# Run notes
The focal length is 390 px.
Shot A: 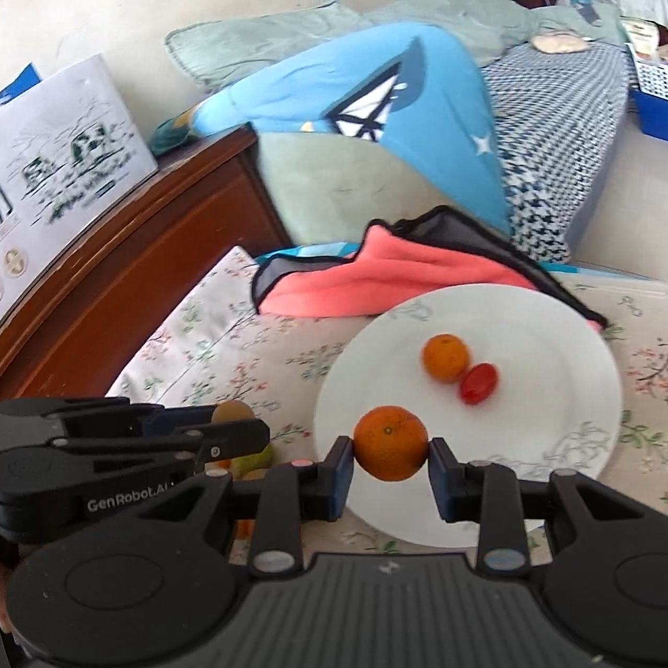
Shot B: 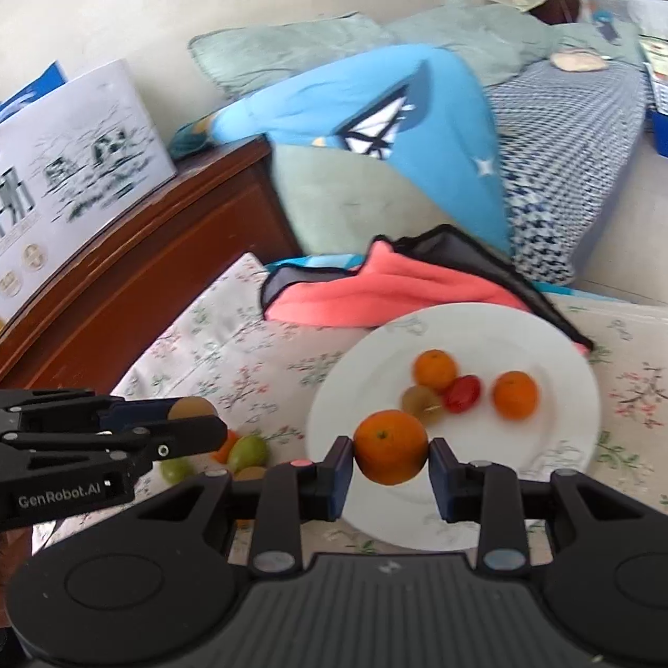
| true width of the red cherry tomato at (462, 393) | 3.0 centimetres |
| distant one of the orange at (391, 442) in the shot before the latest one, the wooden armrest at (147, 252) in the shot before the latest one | the wooden armrest |
